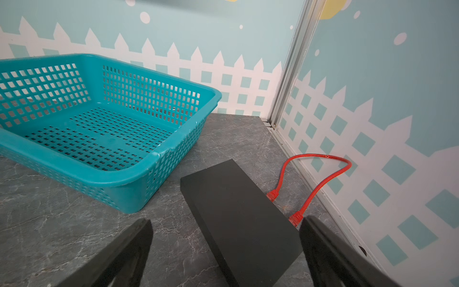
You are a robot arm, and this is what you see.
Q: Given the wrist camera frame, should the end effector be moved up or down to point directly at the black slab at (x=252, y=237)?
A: down
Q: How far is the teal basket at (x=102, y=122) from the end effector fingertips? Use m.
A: approximately 0.398 m
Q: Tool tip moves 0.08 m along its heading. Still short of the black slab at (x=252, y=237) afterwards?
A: no
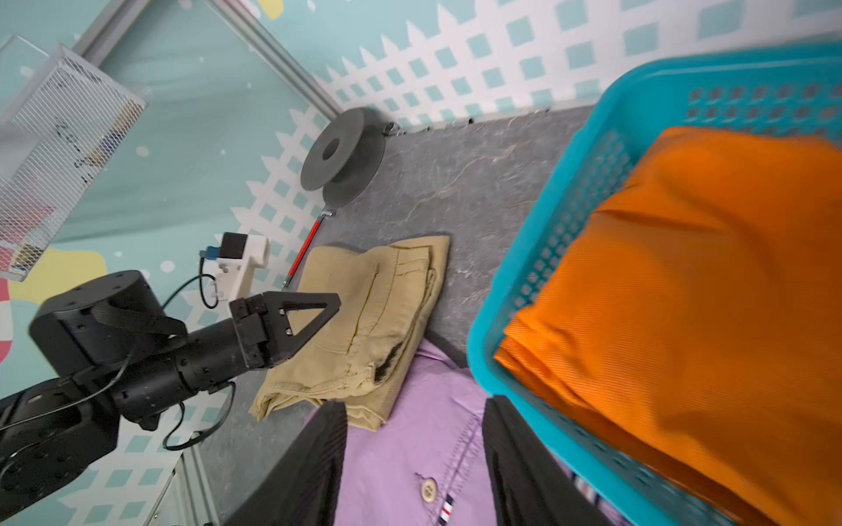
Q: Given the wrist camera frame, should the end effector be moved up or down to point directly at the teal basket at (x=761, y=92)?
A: up
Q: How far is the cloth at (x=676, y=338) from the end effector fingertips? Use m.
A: approximately 0.162 m
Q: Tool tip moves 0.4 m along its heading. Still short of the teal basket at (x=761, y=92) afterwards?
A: no
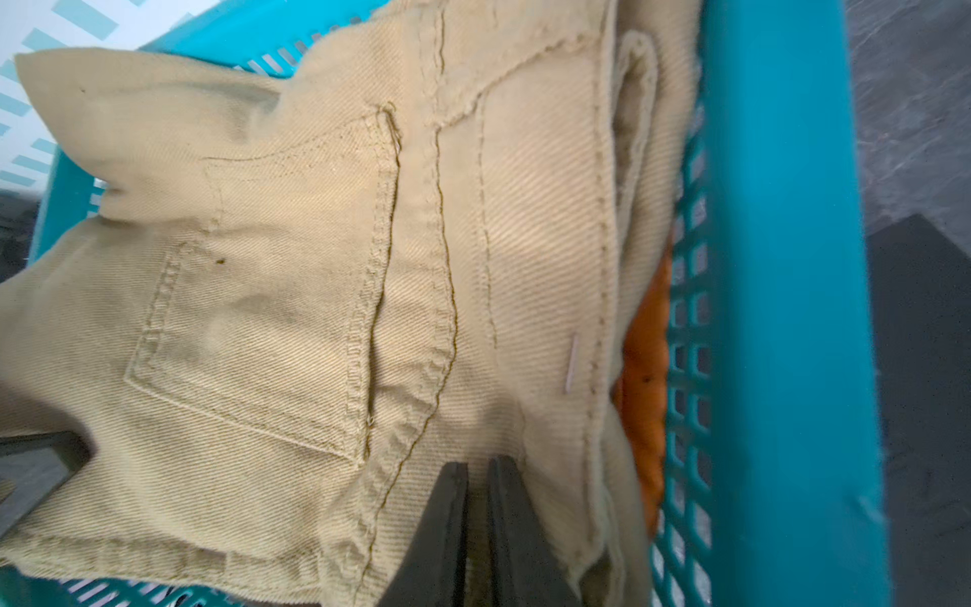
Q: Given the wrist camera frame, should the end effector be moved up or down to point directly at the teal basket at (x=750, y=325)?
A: up
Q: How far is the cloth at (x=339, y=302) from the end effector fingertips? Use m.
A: approximately 0.086 m
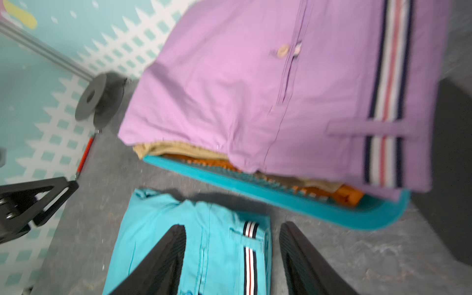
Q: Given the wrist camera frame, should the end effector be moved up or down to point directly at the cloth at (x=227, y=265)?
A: down
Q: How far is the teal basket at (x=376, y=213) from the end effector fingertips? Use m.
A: approximately 0.118 m
